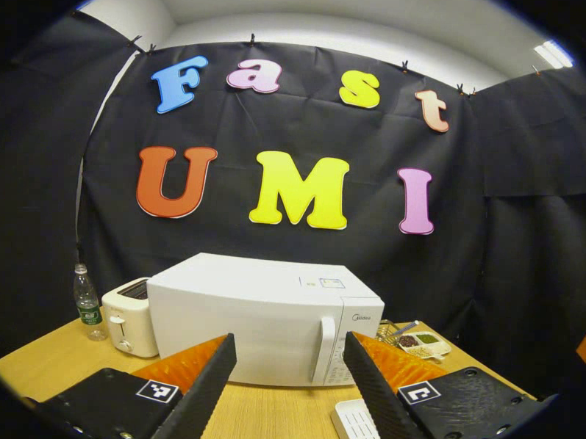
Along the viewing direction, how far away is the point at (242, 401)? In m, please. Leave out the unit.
0.27
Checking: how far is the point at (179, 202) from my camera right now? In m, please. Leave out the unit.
0.74
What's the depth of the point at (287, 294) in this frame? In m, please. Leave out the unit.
0.34
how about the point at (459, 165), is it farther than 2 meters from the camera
no
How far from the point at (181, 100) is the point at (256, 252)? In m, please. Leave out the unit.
0.74
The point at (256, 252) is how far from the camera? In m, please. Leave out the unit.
0.77
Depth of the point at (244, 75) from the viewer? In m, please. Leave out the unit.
0.79
